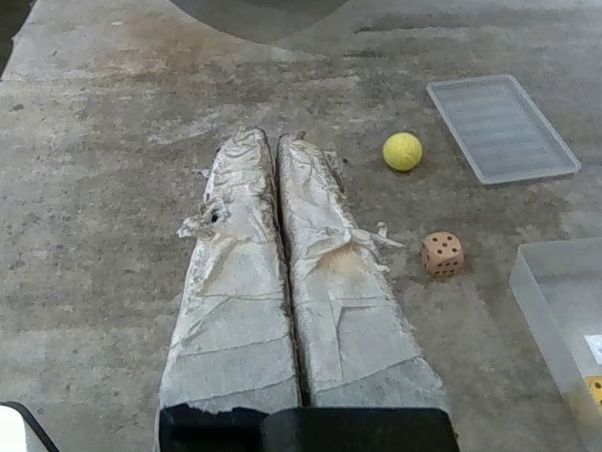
Input: How wide is the beige-pink die, for grasping purposes?
Output: 5.9 centimeters
Input: Is the loose tennis ball's width bigger than 4 centimeters?
Output: yep
Input: What's the depth of the ribbed translucent lid in this frame?
Output: 101.8 centimeters
Input: Say how far the beige-pink die is from the ribbed translucent lid.
Output: 36.4 centimeters
